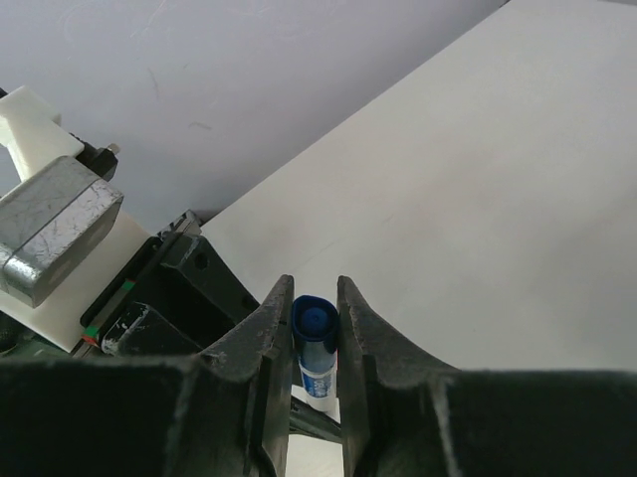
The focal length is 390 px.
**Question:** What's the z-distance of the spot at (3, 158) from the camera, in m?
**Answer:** 0.574

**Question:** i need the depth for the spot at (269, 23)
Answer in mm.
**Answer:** 604

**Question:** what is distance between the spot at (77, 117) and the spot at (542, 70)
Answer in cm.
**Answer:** 67.6

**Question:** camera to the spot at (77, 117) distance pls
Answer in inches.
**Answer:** 22.8

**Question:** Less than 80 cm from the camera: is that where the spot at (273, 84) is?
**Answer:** yep

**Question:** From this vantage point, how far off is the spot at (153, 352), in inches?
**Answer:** 6.2

